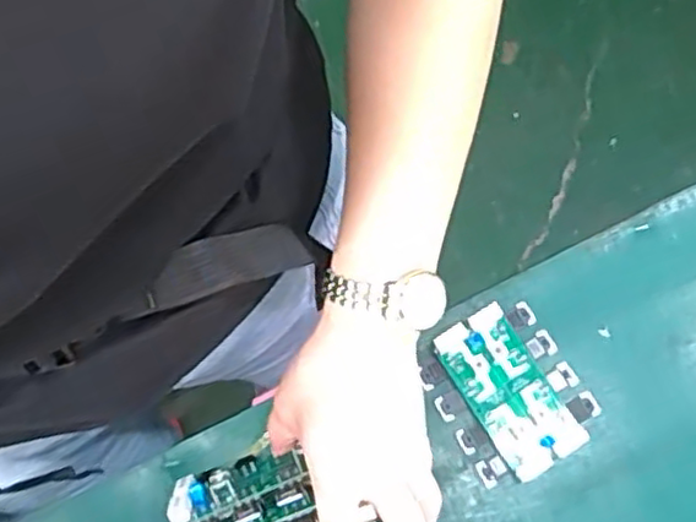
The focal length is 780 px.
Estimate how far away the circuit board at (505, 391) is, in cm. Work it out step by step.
Opposite edges: (471, 314), (565, 457)
Physical size ≈ 11.4 cm
Size in pixels = √((565 - 471)² + (457 - 314)²) = 171 px
Depth = focal length · physical size / size in pixels = 780 · 11.4 / 171 = 52.0 cm
